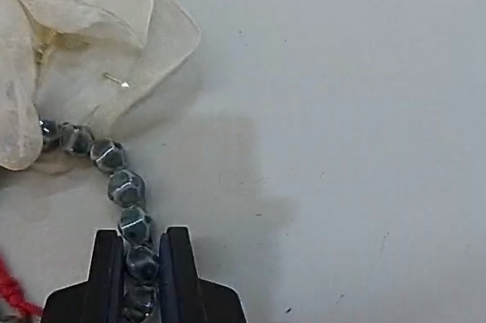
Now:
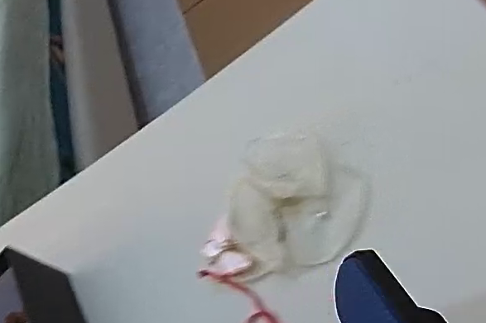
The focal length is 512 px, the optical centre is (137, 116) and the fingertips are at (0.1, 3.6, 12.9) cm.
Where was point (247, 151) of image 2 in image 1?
out of view
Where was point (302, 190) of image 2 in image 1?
[97, 26]
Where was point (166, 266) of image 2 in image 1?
out of view
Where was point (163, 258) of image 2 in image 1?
out of view
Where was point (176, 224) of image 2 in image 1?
out of view
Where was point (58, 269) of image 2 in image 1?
out of view
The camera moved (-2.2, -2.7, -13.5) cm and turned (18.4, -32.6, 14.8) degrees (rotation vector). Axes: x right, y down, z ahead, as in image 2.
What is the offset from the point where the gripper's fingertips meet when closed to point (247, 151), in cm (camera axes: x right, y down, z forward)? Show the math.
Match in image 1: out of view, so can't triangulate
Depth by eye ≈ 30.3 cm
Right of the camera ≈ 6.7 cm
Down from the camera ≈ 2.1 cm
From the fingertips = (right, down, depth) − fingertips = (6.7, 2.1, 30.3) − (0.1, 3.6, 12.9) = (6.6, -1.5, 17.4) cm
Would closing now pinch that exact spot? no
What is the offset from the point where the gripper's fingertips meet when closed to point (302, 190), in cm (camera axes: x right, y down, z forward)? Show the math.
Match in image 1: (97, 26)
Lens distortion: too large to triangulate
Depth by eye ≈ 26.1 cm
Right of the camera ≈ 8.8 cm
Down from the camera ≈ 4.0 cm
From the fingertips = (right, down, depth) − fingertips = (8.8, 4.0, 26.1) − (0.1, 3.6, 12.9) = (8.7, 0.4, 13.2) cm
Would closing now pinch that exact spot? no
